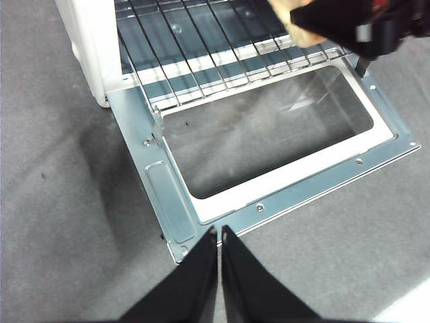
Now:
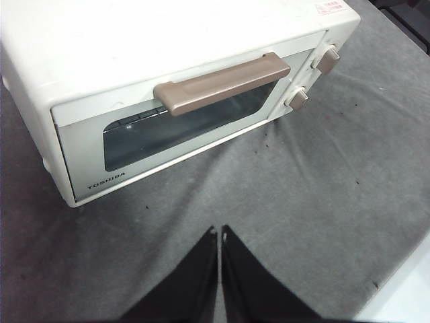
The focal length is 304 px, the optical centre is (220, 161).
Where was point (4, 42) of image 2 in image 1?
out of view
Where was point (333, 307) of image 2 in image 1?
[395, 268]
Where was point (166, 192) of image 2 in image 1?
[210, 110]
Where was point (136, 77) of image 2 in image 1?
out of view
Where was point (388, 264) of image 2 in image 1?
out of view
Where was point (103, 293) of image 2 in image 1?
[130, 208]
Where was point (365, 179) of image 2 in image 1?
out of view
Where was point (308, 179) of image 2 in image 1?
hidden
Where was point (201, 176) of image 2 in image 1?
[252, 99]
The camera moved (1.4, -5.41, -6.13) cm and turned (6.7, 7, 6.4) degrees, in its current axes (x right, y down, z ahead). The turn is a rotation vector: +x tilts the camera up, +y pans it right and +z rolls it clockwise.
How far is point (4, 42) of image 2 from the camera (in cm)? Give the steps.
Same point in image 1: out of view, so can't triangulate
Depth: about 20.9 cm
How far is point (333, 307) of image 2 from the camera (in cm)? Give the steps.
Same point in image 1: (395, 268)
Lens distortion: small
Corrected for the turn = (395, 268) rotated by (-6.7, -7, -6.4) degrees = (367, 283)
Shift in x = 367 - 333 = 34 px
Pixels from centre = 367 - 220 = 147 px
Depth = (focal length * move right - pixels from centre * move ahead) / shift = (304 * 1.4 - 147 * (-6.13)) / 34 = (425.6 - (-901.11)) / 34 = 1326.71 / 34 = 39.0 cm
